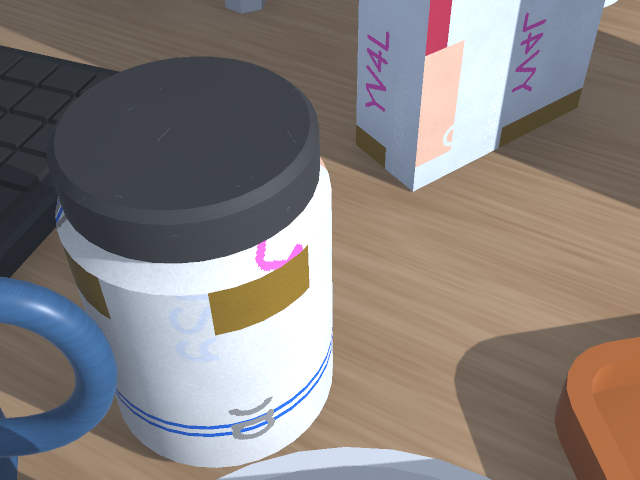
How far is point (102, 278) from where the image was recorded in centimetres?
16.7

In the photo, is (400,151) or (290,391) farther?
(400,151)

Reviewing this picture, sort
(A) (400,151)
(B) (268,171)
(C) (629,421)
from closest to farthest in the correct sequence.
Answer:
(B) (268,171) → (C) (629,421) → (A) (400,151)

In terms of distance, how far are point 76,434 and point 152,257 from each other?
0.215ft

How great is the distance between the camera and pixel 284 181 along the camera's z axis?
0.527ft

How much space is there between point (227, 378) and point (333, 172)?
14.1 cm

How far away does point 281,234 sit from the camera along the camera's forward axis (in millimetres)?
171

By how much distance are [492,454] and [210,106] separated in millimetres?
125

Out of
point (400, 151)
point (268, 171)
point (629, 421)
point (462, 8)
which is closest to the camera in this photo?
point (268, 171)

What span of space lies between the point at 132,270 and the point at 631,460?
146 millimetres

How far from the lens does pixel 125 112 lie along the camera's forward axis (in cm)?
17.6

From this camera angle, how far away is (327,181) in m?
0.19

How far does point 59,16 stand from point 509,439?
0.31 m

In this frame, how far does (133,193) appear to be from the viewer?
157mm

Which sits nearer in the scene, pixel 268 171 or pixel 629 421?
pixel 268 171

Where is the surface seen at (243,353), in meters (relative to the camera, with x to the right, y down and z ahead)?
(-0.018, 0.026, 0.181)

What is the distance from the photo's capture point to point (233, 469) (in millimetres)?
220

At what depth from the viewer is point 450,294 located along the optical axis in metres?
0.27

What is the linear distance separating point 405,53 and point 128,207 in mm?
144

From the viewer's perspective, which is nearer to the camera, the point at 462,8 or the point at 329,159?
the point at 462,8

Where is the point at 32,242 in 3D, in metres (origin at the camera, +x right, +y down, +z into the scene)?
(-0.102, 0.001, 0.278)

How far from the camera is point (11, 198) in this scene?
0.28m

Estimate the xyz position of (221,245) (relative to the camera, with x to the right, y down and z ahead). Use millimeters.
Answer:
(-20, 1, 159)
